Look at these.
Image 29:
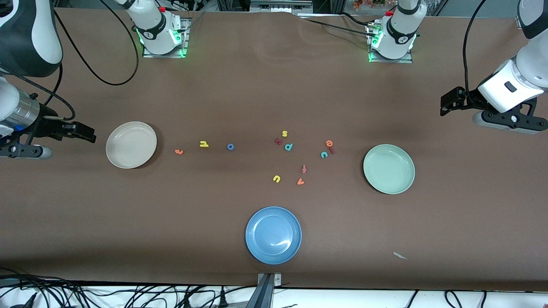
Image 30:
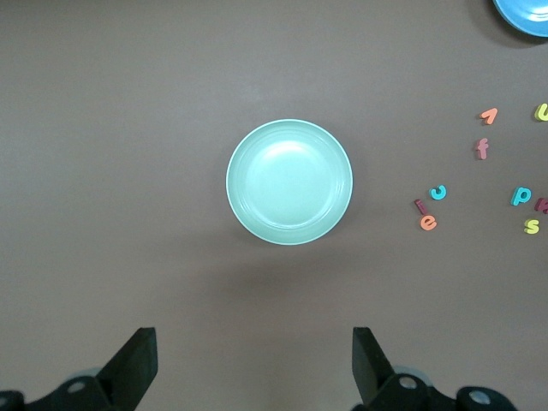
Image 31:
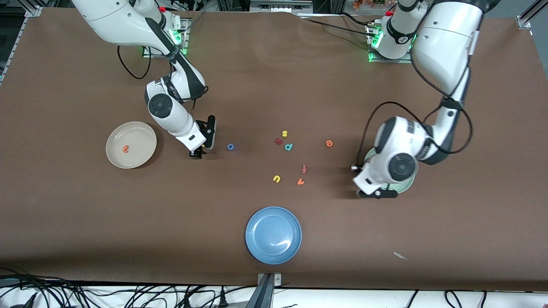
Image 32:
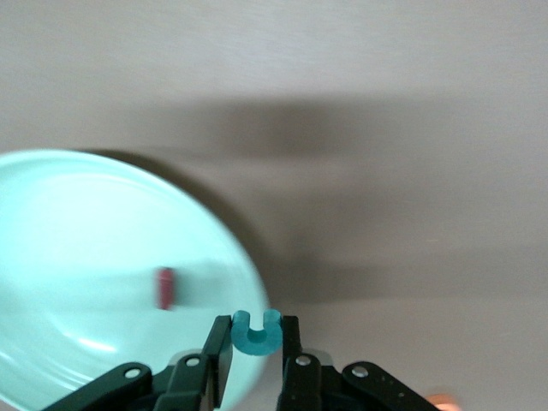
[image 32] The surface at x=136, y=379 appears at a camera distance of 106 mm.
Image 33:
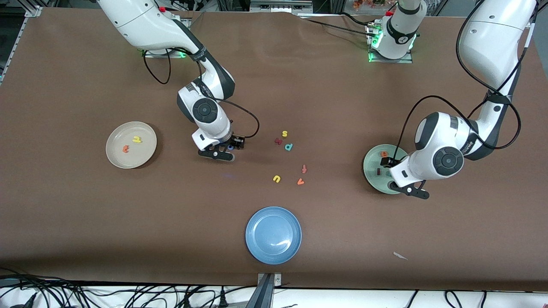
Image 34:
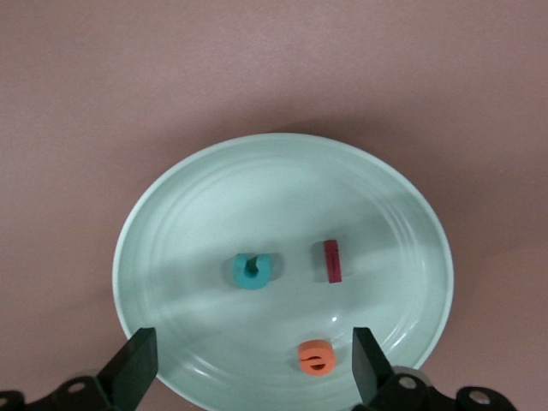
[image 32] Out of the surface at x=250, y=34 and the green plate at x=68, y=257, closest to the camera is the surface at x=250, y=34.
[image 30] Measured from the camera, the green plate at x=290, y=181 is 536 mm away.
